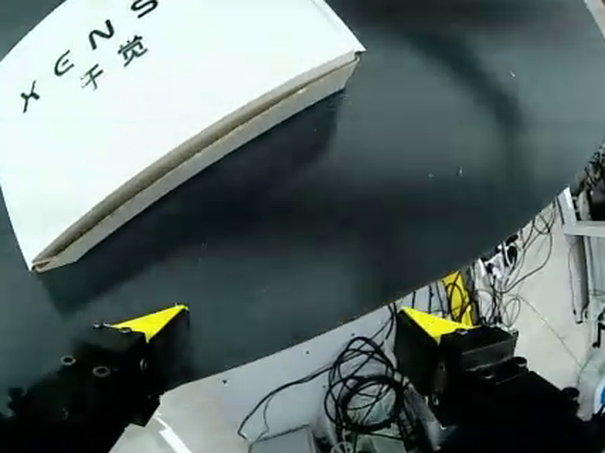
How far back from the lens is the point at x=432, y=225?
Answer:
16.8 cm
Depth to the box at x=166, y=71, please.
Answer:
10.8 cm
What's the length of the vector from the box at x=166, y=71 to the point at x=48, y=258?
Answer:
10.9 cm
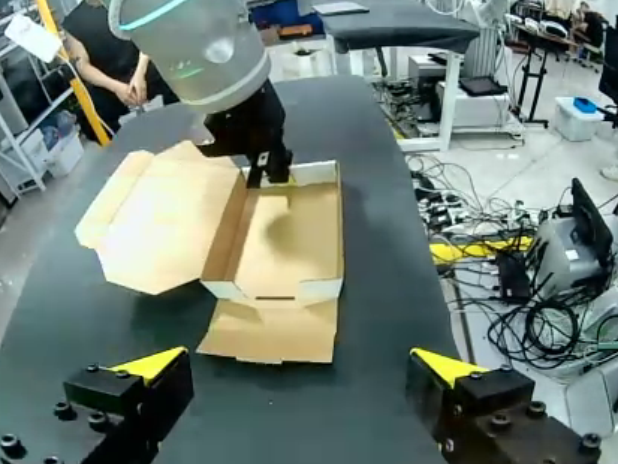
How far back from the lens is the point at x=503, y=174?
Answer:
153.9 cm
Depth to the box at x=286, y=241, please.
Answer:
38.7 cm
What's the length of the vector from the point at x=385, y=2 to the box at x=286, y=241?
Answer:
195.0 cm
